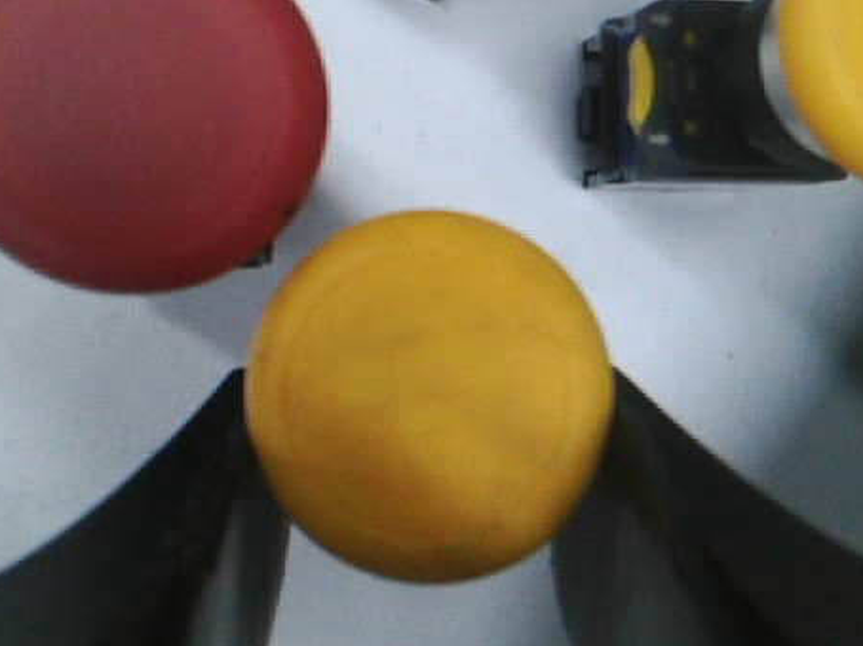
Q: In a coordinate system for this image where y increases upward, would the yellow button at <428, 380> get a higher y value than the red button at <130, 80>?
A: no
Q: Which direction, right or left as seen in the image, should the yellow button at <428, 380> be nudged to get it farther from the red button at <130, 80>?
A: right
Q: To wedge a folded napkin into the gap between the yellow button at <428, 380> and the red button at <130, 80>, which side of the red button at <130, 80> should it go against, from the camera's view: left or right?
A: right
